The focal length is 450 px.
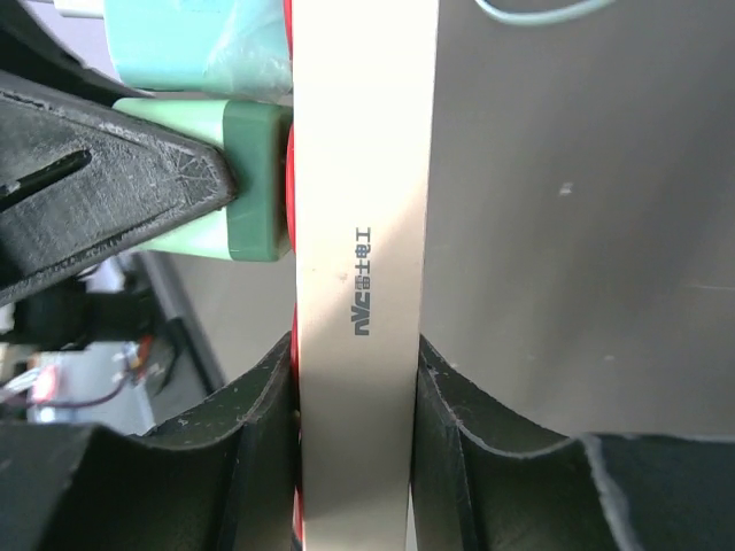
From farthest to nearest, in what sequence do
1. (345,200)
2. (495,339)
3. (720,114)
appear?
(495,339)
(720,114)
(345,200)

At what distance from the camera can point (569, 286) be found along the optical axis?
205 millimetres

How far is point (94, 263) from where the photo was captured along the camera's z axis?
11.3 cm

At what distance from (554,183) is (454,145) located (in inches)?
2.56

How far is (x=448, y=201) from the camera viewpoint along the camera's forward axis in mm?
255

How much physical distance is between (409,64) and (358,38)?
11 millimetres

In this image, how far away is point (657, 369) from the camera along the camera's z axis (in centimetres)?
17.8

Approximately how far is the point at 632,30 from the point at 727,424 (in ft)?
0.538

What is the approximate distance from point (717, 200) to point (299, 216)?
0.164m

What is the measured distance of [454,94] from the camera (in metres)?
0.257

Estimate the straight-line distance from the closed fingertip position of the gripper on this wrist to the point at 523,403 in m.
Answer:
0.112

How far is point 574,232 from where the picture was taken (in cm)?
20.4

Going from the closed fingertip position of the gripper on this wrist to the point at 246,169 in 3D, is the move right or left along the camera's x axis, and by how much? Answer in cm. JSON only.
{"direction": "left", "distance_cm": 2.5}

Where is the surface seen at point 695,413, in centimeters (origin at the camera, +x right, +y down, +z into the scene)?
(12.4, 5.1, 16.9)

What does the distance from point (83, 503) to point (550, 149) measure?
0.226m

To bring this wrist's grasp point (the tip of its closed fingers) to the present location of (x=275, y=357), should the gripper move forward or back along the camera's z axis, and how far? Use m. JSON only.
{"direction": "back", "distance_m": 0.034}

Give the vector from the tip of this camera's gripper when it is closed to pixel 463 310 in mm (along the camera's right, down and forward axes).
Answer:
(56, -3, 95)

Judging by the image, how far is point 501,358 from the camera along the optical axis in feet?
0.742

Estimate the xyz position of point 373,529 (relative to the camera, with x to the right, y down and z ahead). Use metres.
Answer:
(0.002, 0.064, 0.114)

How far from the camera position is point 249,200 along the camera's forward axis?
0.362 feet

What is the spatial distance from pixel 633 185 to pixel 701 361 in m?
0.075

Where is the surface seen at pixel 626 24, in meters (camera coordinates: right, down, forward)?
(0.113, -0.111, 0.194)

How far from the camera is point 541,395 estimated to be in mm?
211

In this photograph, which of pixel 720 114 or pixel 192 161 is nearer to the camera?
pixel 192 161

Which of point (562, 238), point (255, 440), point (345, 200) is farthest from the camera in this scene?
point (562, 238)

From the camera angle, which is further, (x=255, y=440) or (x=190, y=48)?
(x=190, y=48)

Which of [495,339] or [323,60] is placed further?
[495,339]
